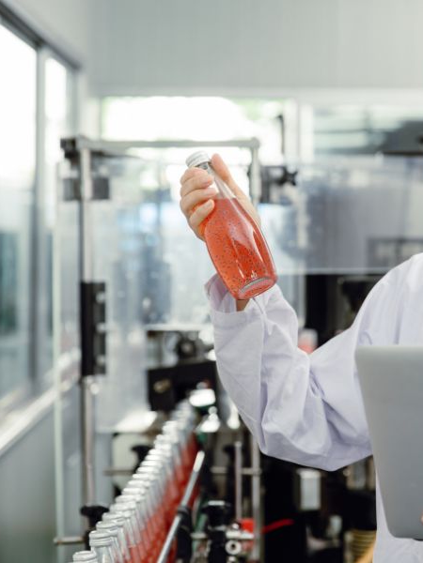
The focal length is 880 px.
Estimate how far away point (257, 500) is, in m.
2.20
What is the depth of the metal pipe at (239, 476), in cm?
211.3
